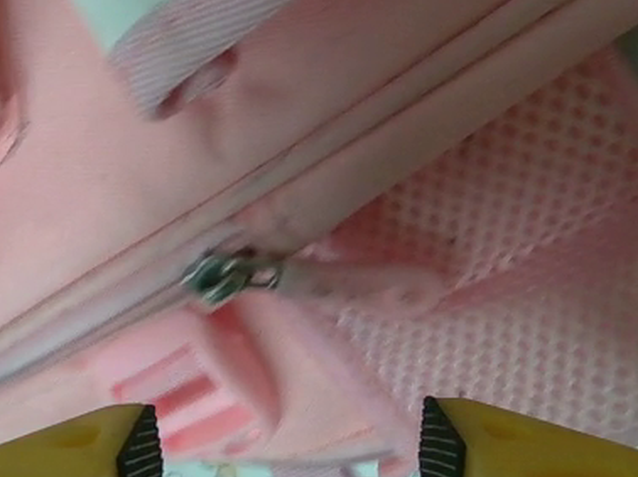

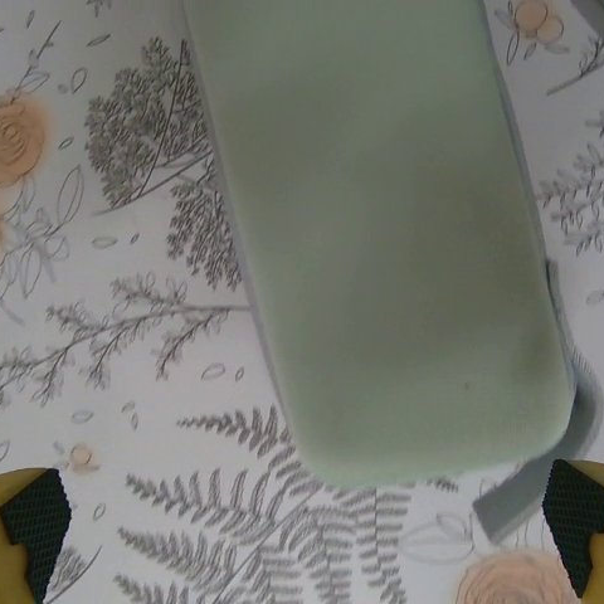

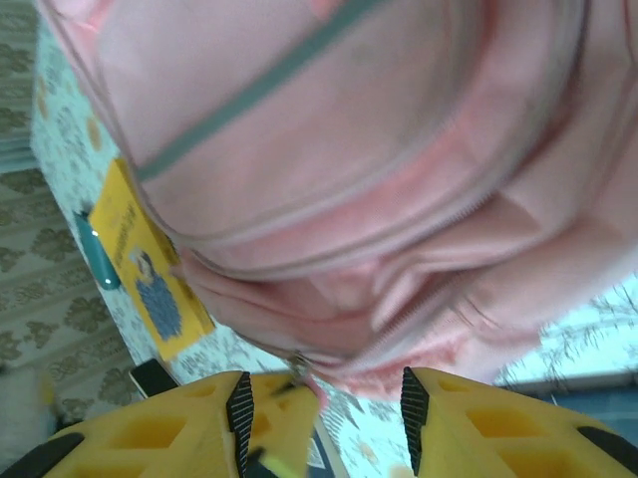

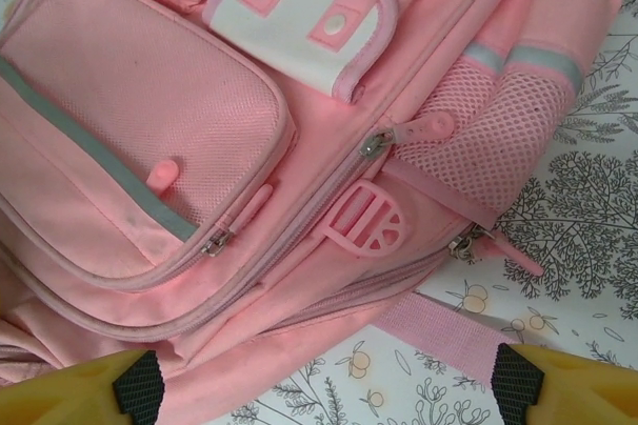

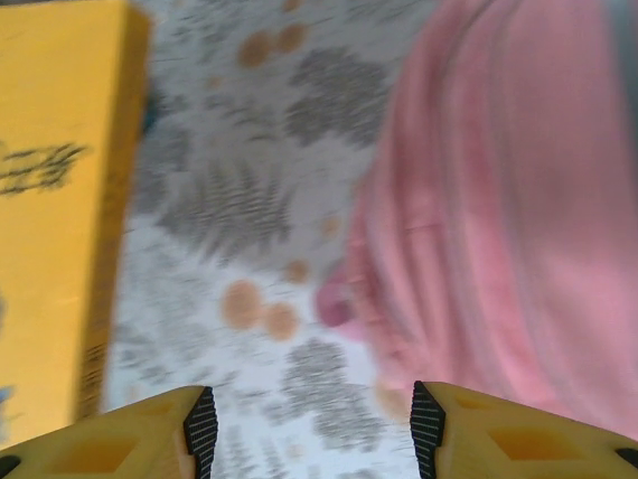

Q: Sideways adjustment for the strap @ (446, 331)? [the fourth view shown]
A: right: 63 millimetres
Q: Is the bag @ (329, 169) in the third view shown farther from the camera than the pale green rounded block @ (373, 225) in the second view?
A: yes
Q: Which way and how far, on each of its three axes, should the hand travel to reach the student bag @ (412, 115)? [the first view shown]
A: right: 19 millimetres, up: 38 millimetres and forward: 26 millimetres
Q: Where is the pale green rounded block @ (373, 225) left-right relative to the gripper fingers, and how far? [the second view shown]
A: right: 17 millimetres
